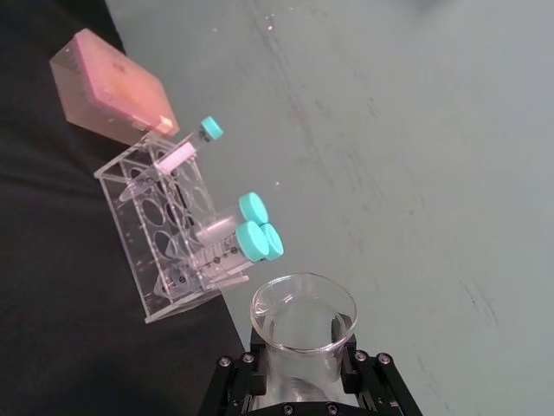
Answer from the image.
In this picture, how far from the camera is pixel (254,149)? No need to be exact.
About 74 centimetres.
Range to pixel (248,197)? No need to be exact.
About 33 centimetres.
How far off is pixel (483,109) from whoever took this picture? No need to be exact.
About 60 centimetres.
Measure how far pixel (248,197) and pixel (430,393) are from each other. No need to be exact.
About 53 centimetres.
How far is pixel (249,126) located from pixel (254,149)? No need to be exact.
About 6 centimetres.
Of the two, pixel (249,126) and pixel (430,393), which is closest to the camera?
Pixel (430,393).
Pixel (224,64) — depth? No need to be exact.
About 79 centimetres.
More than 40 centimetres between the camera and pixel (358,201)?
Yes.
